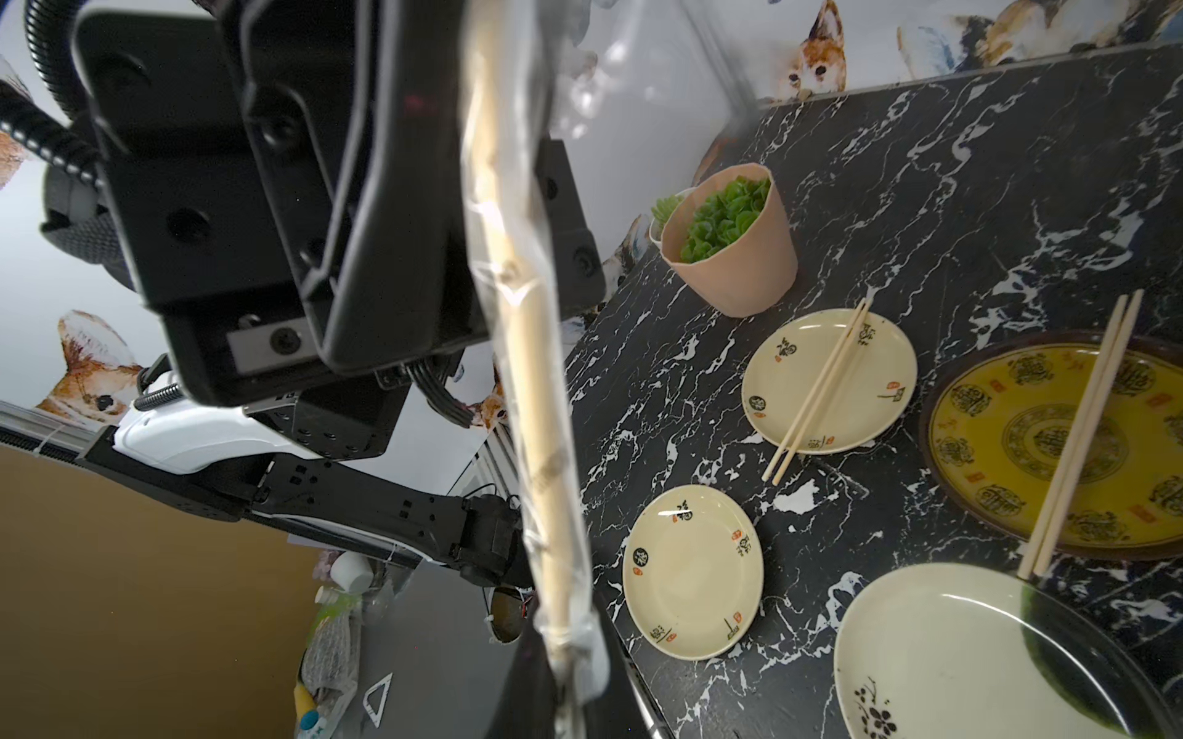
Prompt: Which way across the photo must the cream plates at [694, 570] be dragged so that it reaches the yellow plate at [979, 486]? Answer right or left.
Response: right

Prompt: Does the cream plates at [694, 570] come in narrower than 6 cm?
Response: nope

